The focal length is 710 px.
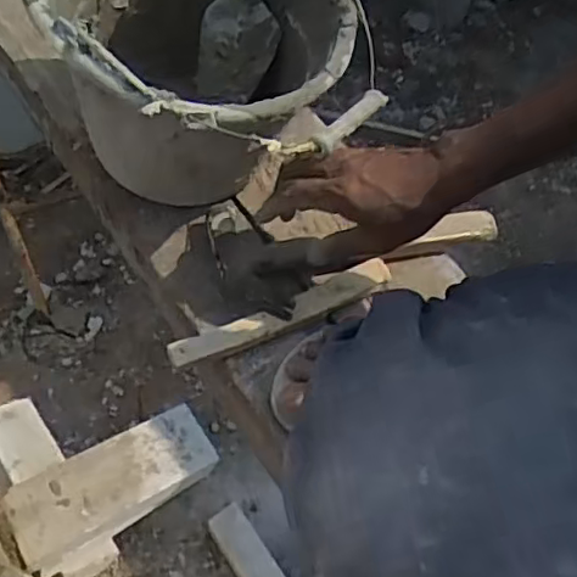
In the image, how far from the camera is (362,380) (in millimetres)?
244

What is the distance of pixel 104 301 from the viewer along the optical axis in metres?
2.799

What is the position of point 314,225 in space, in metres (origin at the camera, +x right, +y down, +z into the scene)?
(0.026, -0.065, 0.725)

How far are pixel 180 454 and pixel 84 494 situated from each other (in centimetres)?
31.9

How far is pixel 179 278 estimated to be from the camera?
689 millimetres

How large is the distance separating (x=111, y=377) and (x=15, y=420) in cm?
37.5

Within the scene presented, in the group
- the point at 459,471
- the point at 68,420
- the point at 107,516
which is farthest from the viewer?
the point at 68,420

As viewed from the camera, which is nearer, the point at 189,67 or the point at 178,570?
the point at 189,67

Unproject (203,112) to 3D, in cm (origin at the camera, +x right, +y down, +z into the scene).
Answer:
(-6.3, -13.1, 51.5)

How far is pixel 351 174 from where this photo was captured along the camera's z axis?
0.572 metres

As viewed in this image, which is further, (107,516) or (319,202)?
(107,516)

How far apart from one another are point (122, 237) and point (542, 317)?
1.778ft

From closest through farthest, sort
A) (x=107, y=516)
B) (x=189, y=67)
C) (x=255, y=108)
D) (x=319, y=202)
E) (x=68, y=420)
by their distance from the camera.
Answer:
1. (x=255, y=108)
2. (x=319, y=202)
3. (x=189, y=67)
4. (x=107, y=516)
5. (x=68, y=420)

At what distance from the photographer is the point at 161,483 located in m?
2.067

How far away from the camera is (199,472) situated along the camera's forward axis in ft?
7.227

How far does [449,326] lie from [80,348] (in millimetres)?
2576

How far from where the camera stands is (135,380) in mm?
2678

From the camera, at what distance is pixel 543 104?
21.50 inches

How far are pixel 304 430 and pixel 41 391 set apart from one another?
8.364 feet

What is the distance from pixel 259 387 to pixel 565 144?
32.4cm

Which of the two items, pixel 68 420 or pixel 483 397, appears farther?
pixel 68 420

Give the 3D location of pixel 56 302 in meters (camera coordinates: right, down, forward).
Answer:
(-0.919, 0.056, 2.769)

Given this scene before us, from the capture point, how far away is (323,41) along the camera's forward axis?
645 millimetres
